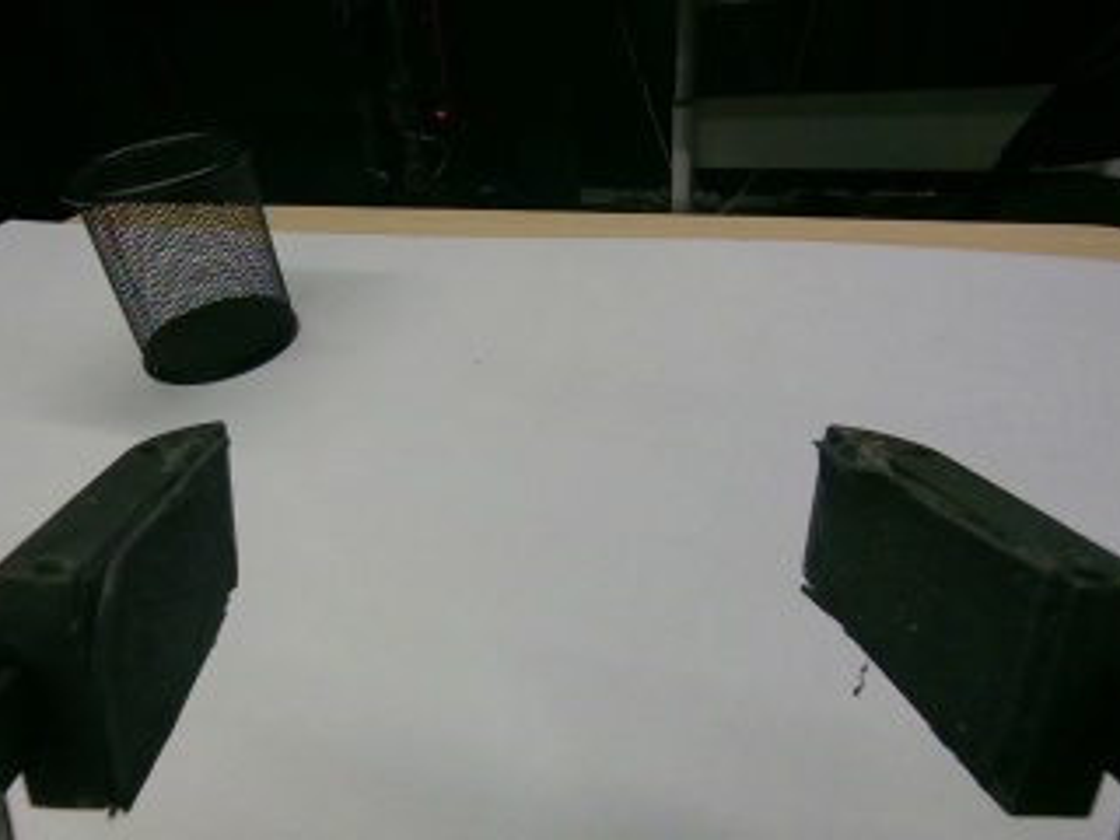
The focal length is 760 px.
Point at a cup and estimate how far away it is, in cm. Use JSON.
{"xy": [187, 253], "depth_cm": 33.8}
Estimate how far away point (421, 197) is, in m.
1.942
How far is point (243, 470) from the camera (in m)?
0.309
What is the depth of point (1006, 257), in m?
0.361
